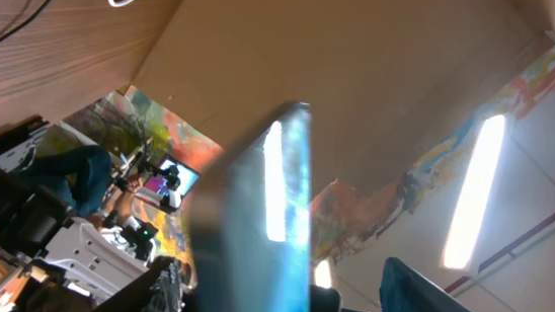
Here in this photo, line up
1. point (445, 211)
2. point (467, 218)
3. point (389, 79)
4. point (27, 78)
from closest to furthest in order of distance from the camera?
point (27, 78) → point (389, 79) → point (467, 218) → point (445, 211)

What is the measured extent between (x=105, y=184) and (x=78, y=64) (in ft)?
4.583

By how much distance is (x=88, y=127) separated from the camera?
2.220 metres

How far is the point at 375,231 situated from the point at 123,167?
1953 mm

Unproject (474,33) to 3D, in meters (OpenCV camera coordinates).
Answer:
(0.492, -0.304, 0.803)

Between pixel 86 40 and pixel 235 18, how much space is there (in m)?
0.400

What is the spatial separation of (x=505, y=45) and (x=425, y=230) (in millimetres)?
2026

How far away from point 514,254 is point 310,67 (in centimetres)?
206.6

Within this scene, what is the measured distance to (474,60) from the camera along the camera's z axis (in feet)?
2.727

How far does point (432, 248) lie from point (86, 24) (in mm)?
2739

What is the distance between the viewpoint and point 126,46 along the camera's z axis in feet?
2.298

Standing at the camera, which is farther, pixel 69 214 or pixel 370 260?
pixel 370 260

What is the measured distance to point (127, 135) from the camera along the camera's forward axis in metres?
2.287

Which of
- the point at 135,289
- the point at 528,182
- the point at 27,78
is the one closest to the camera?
the point at 135,289

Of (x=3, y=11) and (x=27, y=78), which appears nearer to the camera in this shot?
(x=3, y=11)

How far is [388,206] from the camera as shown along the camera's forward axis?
2584mm

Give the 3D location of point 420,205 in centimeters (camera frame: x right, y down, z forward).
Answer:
(111.1, 38.1, 251.4)

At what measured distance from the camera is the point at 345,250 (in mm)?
2782

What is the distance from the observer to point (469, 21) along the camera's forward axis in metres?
0.793

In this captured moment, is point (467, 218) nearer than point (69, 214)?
No

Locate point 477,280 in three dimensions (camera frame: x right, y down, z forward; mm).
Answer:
(1353, 840, 2170)

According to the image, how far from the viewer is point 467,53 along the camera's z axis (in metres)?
0.825

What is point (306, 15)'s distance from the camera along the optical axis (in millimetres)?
818
